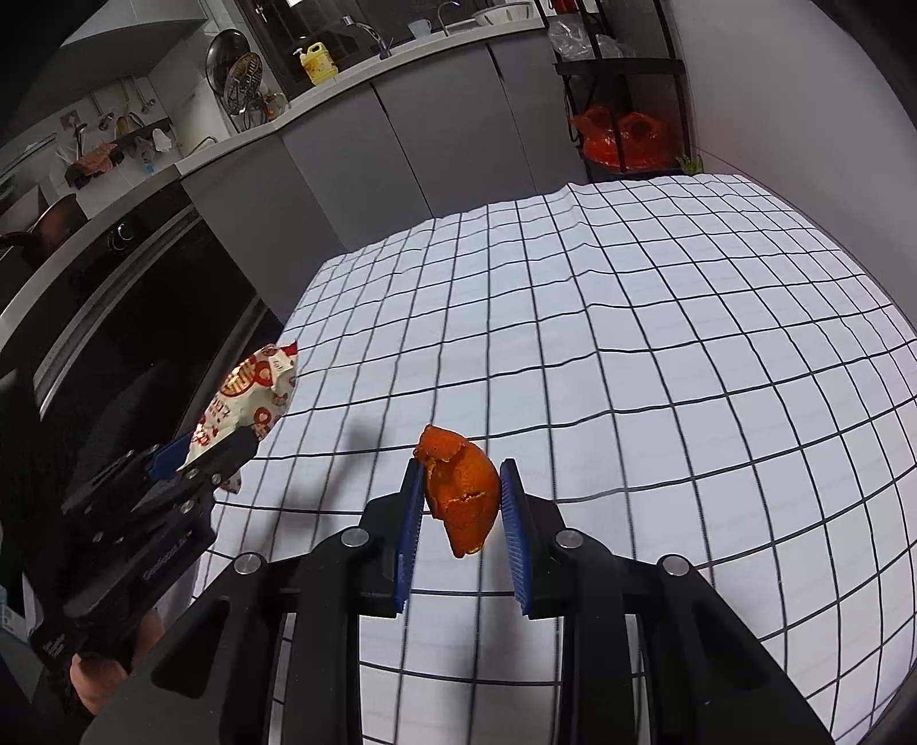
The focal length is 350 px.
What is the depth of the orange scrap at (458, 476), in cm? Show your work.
Real size ≈ 4.2 cm
Edge pixels: (445, 430), (480, 549)
Apparent size = √((480 − 445)² + (549 − 430)²) = 124 px
Distance = focal length × real size / apparent size = 350 × 4.2 / 124 = 11.9 cm
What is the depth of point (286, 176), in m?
0.863
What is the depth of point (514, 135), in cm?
84.8
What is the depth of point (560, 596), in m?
0.063
